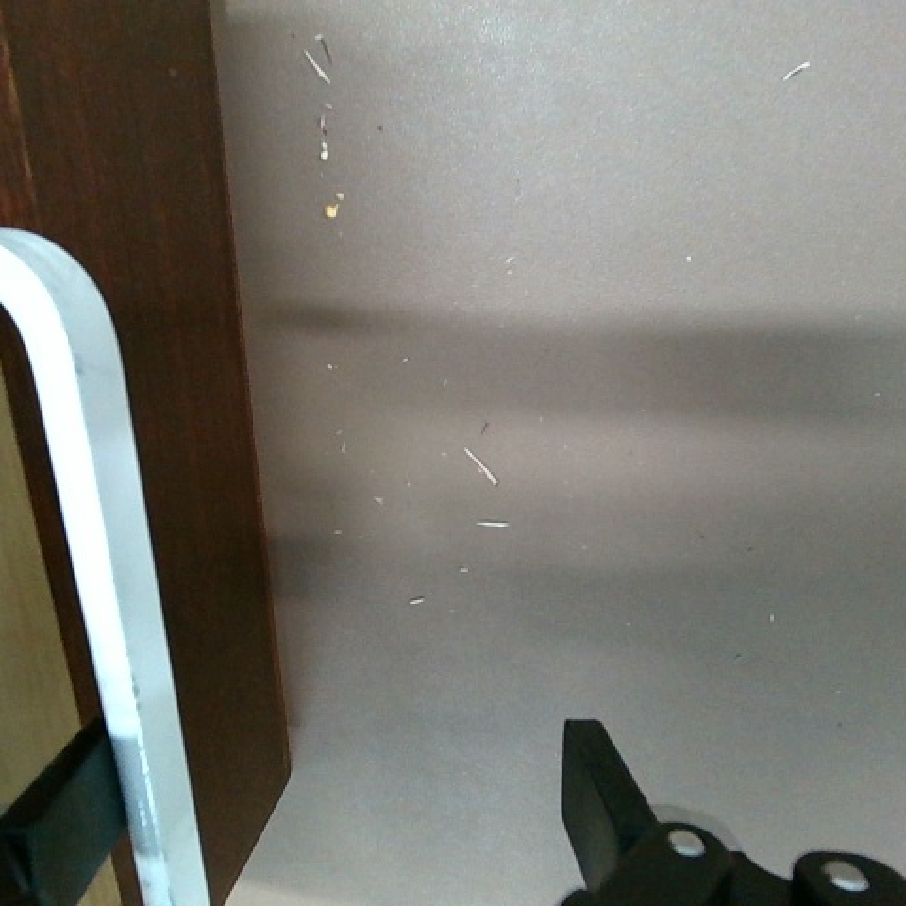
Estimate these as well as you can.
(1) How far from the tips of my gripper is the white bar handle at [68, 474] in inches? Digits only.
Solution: 3.4
